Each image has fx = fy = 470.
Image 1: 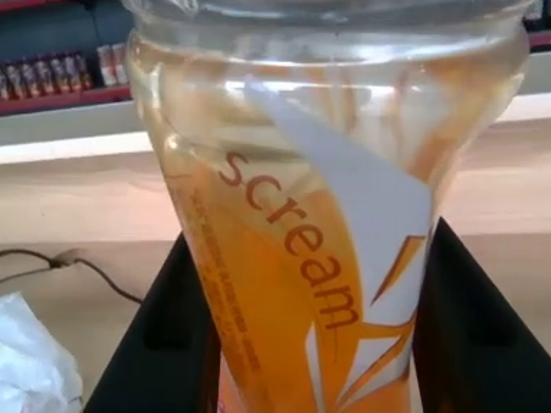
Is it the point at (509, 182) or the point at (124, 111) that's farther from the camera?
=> point at (124, 111)
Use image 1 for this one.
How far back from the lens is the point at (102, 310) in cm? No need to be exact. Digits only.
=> 48
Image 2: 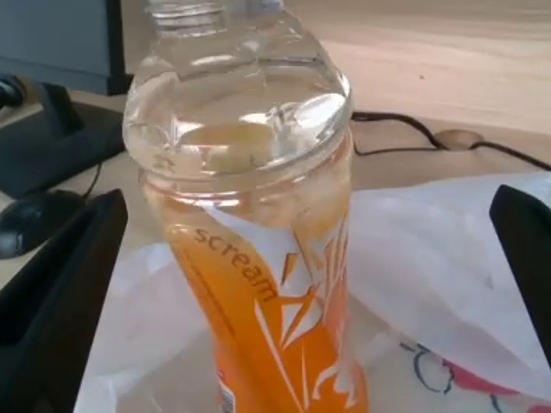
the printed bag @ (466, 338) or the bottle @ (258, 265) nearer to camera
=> bottle
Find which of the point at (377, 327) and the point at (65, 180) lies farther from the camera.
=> point at (65, 180)
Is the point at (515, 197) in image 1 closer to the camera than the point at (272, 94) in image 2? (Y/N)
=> N
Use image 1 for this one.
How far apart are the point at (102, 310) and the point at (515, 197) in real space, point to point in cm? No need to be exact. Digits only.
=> 43
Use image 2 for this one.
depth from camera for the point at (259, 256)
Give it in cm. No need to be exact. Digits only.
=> 11
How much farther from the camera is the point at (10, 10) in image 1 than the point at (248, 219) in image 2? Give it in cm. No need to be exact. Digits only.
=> 196
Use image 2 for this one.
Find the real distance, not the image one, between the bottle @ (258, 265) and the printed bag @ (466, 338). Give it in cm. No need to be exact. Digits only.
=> 17
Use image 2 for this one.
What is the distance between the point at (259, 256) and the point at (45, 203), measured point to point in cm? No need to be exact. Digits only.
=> 35
